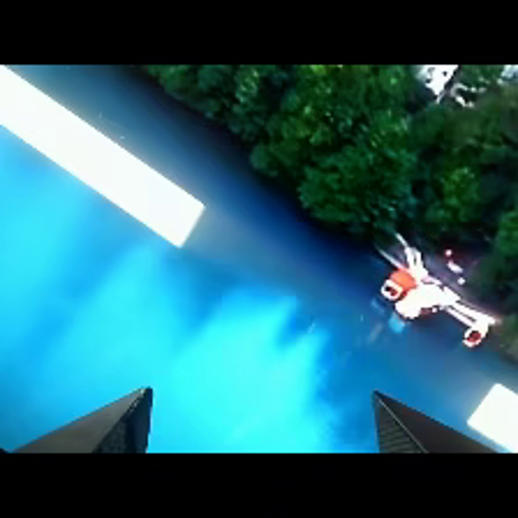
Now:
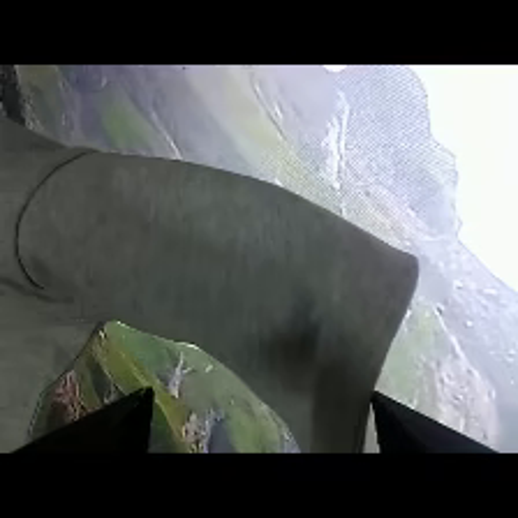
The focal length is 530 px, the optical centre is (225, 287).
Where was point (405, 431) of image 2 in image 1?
on the gripper
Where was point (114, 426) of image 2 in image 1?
on the gripper
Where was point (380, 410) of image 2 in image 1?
on the gripper
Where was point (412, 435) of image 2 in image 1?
on the gripper
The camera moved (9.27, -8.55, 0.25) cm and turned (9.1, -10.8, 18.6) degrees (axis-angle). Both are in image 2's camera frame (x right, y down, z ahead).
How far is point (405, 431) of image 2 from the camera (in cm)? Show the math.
Match in image 1: it moves with the camera, so can't triangulate
Depth ≈ 15.8 cm
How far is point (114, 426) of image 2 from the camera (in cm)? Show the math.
Match in image 1: it moves with the camera, so can't triangulate
Depth ≈ 15.7 cm
